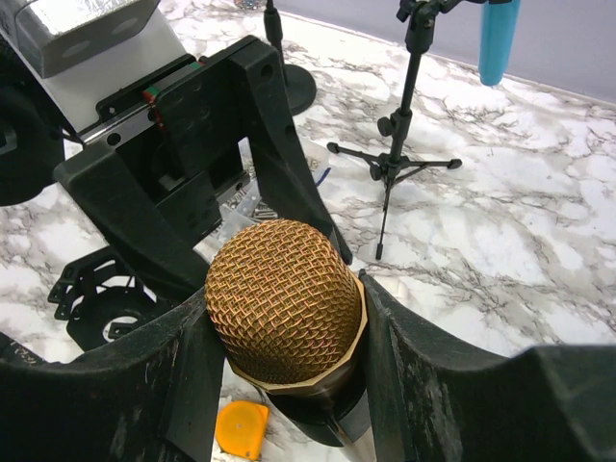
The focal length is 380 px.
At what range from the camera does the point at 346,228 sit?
0.536 meters

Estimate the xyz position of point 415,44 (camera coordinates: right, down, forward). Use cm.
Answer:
(9.1, -16.3, 32.5)

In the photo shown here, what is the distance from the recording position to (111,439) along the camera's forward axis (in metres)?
0.062

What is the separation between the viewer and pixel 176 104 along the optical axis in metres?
0.163

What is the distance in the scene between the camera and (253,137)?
20.0cm

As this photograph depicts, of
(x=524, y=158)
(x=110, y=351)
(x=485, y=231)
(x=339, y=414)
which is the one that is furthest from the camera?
(x=524, y=158)

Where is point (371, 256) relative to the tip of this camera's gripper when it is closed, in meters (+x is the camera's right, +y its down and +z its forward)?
(0.088, 0.012, 0.367)

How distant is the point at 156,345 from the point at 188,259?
9.1 centimetres

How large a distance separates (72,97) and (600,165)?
2.163 ft

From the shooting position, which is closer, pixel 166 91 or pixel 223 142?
pixel 166 91

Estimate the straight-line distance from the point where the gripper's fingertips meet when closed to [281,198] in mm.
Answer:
85

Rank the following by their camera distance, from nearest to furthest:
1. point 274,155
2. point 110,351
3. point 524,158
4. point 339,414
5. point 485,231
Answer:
1. point 110,351
2. point 339,414
3. point 274,155
4. point 485,231
5. point 524,158

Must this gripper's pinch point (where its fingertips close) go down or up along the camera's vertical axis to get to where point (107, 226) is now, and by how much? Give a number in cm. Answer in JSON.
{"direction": "up", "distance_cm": 2.2}

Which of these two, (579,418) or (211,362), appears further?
(211,362)

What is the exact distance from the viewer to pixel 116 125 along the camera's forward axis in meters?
0.155

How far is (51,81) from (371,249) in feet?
1.403

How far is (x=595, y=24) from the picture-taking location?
0.527 m

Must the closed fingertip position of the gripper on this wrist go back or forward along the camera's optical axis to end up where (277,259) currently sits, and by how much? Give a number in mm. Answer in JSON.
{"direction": "back", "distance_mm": 40}

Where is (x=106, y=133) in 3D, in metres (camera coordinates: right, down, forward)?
(-0.083, -0.041, 0.153)

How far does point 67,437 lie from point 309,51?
0.728 meters

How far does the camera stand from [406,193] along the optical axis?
551 millimetres

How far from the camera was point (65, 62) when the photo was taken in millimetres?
134

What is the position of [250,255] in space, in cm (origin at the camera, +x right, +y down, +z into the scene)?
(-1.7, 0.6, 10.9)

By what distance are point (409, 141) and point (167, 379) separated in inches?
22.33

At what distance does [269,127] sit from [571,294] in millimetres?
476

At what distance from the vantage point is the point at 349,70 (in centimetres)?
66.0

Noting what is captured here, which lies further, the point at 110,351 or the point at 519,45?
the point at 519,45
